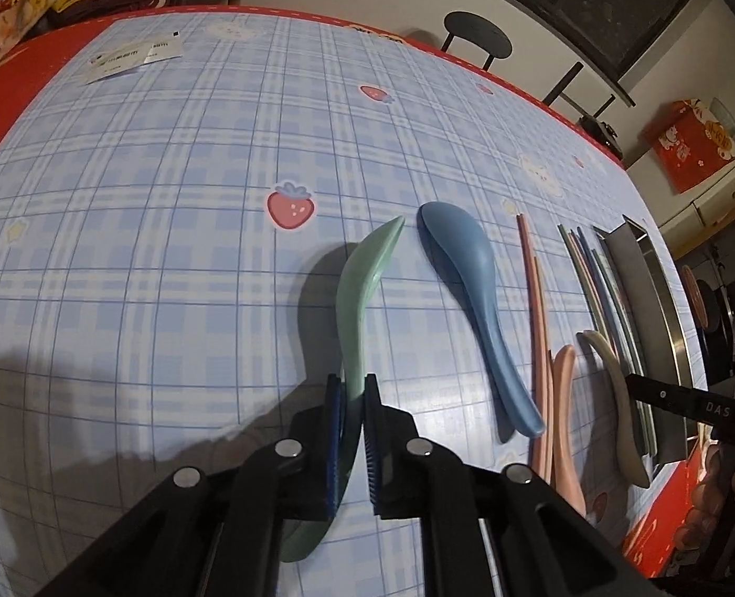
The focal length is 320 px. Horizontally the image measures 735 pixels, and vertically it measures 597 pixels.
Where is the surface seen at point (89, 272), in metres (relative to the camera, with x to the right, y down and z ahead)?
(-0.123, -0.013, 0.105)

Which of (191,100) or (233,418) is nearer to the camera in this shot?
(233,418)

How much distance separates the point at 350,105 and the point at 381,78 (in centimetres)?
8.0

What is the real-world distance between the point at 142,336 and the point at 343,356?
0.082 m

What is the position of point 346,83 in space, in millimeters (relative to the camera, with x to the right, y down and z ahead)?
(-15, -183, 231)

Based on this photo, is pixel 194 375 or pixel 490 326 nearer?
pixel 194 375

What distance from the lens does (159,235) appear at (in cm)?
12.5

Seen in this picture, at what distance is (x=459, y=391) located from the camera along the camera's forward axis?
0.149 m

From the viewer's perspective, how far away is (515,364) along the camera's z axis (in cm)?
17.0

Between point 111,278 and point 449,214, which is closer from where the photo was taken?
point 111,278

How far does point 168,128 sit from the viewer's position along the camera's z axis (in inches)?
5.92

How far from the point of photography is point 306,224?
0.512 ft

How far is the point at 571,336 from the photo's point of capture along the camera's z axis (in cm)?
20.2

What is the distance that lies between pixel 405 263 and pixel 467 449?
9.9cm

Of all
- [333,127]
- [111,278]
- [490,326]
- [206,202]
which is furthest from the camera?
[333,127]

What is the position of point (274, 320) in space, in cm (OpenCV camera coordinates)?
(-3.9, 0.9, 13.0)

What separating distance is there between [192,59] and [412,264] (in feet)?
0.824

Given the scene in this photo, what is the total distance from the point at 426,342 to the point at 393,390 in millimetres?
30

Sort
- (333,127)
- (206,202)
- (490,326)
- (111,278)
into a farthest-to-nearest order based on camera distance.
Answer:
(333,127) > (490,326) > (206,202) > (111,278)

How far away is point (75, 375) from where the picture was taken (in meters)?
0.087

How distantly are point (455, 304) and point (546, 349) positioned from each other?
0.232 ft

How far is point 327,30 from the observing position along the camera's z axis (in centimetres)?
28.3

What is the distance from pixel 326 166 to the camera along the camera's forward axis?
178 mm
